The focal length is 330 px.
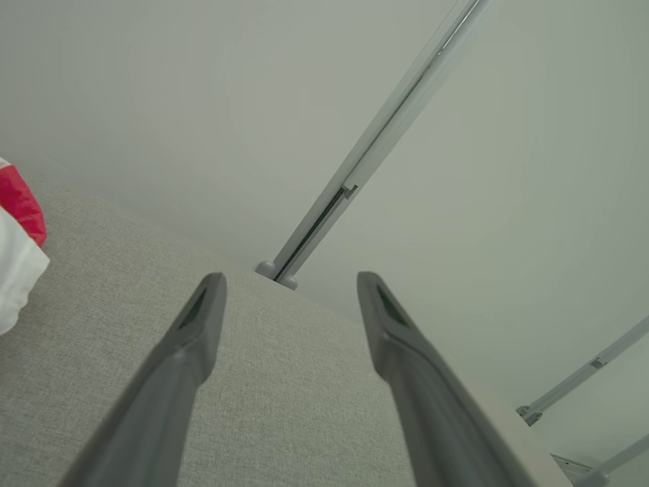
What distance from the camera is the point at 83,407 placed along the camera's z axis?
0.175 m

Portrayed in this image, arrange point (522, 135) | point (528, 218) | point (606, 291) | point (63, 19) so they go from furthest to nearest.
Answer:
point (606, 291)
point (528, 218)
point (522, 135)
point (63, 19)

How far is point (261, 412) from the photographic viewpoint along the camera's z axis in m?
0.252

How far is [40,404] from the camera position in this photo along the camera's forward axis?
0.163 m

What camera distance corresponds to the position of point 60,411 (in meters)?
0.166

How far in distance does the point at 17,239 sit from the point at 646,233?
122.7cm

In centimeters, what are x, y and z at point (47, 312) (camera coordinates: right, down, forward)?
(-19.0, 4.7, 20.7)

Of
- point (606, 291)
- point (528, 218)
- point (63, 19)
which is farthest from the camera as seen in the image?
point (606, 291)

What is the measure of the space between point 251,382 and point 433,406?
238 mm

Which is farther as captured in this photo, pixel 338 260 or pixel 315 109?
pixel 338 260

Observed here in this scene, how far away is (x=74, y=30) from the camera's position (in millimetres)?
529

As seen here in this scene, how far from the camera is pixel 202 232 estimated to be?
72.8 centimetres

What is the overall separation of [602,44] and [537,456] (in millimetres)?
777

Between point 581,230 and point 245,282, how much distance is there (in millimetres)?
863

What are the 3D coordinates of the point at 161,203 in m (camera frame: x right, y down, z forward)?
(-0.348, -0.085, 0.687)

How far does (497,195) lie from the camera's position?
780mm

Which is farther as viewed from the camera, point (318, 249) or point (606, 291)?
point (606, 291)

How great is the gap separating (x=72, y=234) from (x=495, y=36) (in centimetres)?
75.2

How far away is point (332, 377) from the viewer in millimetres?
347

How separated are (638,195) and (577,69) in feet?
1.229

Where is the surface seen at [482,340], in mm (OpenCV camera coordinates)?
(455, 281, 972)

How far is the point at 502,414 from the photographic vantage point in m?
0.601

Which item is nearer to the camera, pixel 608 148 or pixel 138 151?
pixel 138 151
